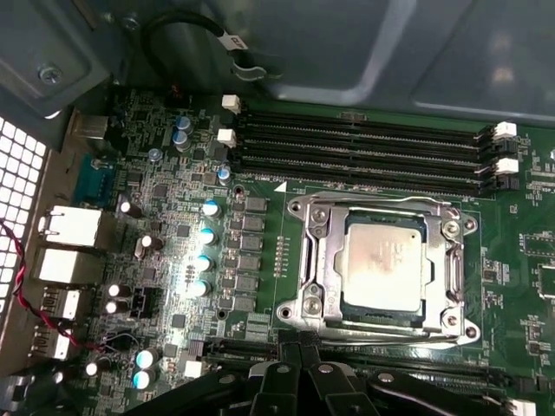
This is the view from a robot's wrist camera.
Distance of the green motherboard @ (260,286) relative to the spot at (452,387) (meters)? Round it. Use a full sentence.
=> The 3D distance between the spot at (452,387) and the green motherboard @ (260,286) comes to 0.10 m.
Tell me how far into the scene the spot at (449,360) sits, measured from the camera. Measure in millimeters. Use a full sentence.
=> The spot at (449,360) has a depth from the camera of 168 mm.
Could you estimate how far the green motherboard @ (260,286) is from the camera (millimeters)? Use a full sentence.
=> From where the picture was taken, the green motherboard @ (260,286) is about 177 mm away.
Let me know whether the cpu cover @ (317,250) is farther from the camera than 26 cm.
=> No.
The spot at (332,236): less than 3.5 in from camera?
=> No.
